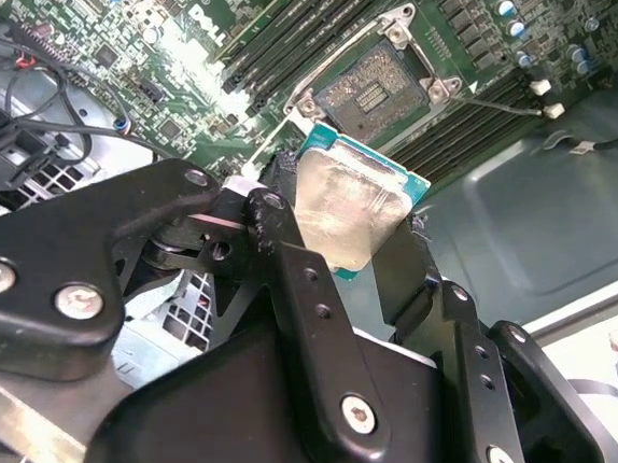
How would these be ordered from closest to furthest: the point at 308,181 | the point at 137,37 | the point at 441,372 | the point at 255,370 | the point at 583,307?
the point at 255,370, the point at 441,372, the point at 308,181, the point at 583,307, the point at 137,37

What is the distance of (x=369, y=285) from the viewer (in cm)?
30.7

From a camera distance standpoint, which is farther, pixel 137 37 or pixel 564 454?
pixel 137 37

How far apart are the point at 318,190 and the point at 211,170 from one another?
0.194 metres

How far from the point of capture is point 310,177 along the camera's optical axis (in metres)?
0.140

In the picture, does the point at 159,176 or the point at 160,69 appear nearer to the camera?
the point at 159,176

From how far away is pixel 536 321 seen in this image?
19.2cm

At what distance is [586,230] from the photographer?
0.218m

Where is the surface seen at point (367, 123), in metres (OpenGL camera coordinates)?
(0.040, 0.074, -0.290)

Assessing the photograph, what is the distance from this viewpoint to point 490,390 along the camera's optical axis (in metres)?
0.082

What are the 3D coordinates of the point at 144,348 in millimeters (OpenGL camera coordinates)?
(-120, -86, -313)

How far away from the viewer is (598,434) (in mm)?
87

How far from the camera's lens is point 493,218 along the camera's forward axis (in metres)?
0.270

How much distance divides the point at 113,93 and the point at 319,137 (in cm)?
21.2

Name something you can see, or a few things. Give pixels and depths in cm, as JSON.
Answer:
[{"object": "square socket", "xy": [381, 89], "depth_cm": 27.7}, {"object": "cpu", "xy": [350, 205], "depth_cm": 14.6}]

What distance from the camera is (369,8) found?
249 mm

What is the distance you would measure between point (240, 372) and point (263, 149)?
0.836ft

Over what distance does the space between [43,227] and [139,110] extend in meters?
0.251
